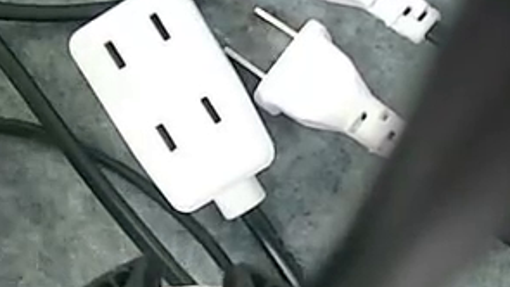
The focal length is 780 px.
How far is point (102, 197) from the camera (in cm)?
19.3
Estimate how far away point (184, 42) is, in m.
0.18
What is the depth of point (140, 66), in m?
0.18
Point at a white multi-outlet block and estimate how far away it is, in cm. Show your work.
Location: (151, 57)
Endpoints: (117, 3), (242, 211)
Size in the image = √((242 - 117)² + (211 - 3)²) = 243 px
Physical size ≈ 5.6 cm
Depth = focal length × physical size / size in the image = 780 × 5.6 / 243 = 18.0 cm
